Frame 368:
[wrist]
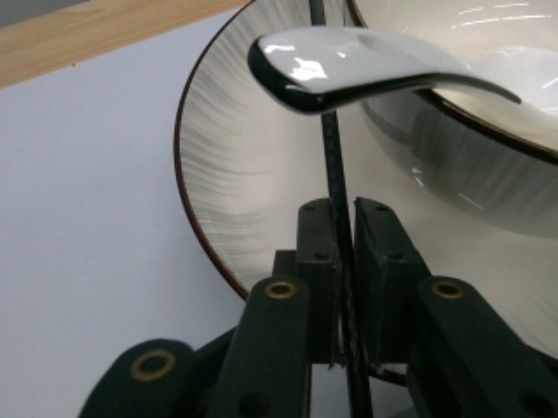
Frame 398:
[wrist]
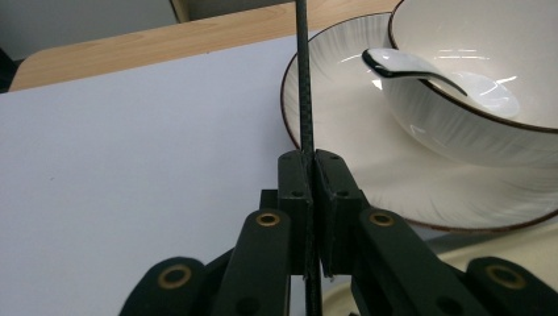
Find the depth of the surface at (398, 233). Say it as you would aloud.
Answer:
Six centimetres.
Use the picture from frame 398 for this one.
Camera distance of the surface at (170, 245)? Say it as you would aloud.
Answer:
Seventeen centimetres.
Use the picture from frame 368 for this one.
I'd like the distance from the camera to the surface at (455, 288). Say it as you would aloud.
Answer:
Seven centimetres.
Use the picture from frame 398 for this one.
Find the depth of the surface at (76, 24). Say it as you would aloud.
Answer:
One hundred nine centimetres.
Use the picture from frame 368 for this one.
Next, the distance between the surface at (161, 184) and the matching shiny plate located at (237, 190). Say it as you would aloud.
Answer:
Four centimetres.
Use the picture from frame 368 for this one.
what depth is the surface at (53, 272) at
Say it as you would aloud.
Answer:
Fifteen centimetres.
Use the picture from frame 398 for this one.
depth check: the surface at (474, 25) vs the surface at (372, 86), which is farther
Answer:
The surface at (372, 86).
